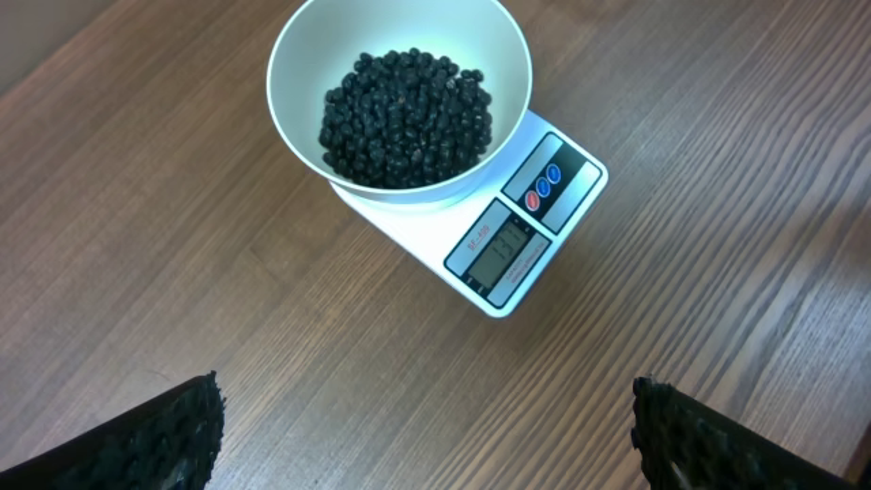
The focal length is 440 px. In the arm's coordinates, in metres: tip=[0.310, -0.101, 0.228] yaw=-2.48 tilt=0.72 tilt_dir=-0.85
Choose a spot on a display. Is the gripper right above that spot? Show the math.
Display: pixel (500, 252)
Where the gripper would land: (451, 377)
Gap right in the image ≈ 0.037 m
Gap up in the image ≈ 0.092 m
Image right, in the arm's axes = (cos(yaw), sin(yaw)) = (cos(-2.48), sin(-2.48)) = (-0.789, -0.614)
Image up, in the arm's axes = (-sin(yaw), cos(yaw)) = (0.614, -0.789)
Move = gap right × image right + gap up × image up = 0.037 × (-0.789, -0.614) + 0.092 × (0.614, -0.789) = (0.027, -0.095) m
Target = tip + move = (0.310, -0.101) + (0.027, -0.095) = (0.337, -0.196) m
Distance to move = √(0.027² + (-0.095)²) = 0.099 m
Lined up (within 0.02 m)? 0.099 ≥ 0.02, so no
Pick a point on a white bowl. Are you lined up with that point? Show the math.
White bowl: pixel (464, 29)
Where the gripper would land: (451, 377)
Gap right in the image ≈ 0.010 m
Gap up in the image ≈ 0.248 m
Image right, in the arm's axes = (cos(yaw), sin(yaw)) = (cos(-2.48), sin(-2.48)) = (-0.789, -0.614)
Image up, in the arm's axes = (-sin(yaw), cos(yaw)) = (0.614, -0.789)
Move = gap right × image right + gap up × image up = 0.010 × (-0.789, -0.614) + 0.248 × (0.614, -0.789) = (0.144, -0.202) m
Target = tip + move = (0.310, -0.101) + (0.144, -0.202) = (0.454, -0.303) m
Distance to move = √(0.144² + (-0.202)²) = 0.248 m
Lined up (within 0.02 m)? 0.248 ≥ 0.02, so no
